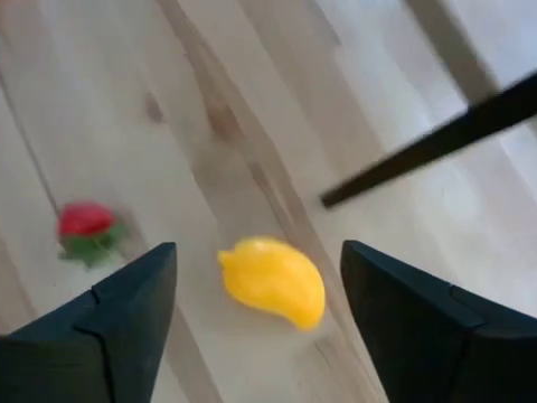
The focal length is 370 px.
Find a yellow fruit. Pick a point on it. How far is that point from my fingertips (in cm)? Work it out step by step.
Where the fingertips would meet: at (268, 262), depth ≈ 10.9 cm
Yellow fruit: at (271, 279), depth ≈ 19.8 cm
Forward = object depth - fingertip depth = 19.8 - 10.9 = 8.9 cm
Right of the fingertips ≈ 1.0 cm
Down from the fingertips ≈ 2.4 cm
Total distance = sqrt(forward^2 + right^2 + down^2) = sqrt(8.9^2 + 1.0^2 + 2.4^2) = 9.3 cm
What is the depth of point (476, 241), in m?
0.248
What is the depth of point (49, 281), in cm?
21.5
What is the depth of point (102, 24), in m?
0.250
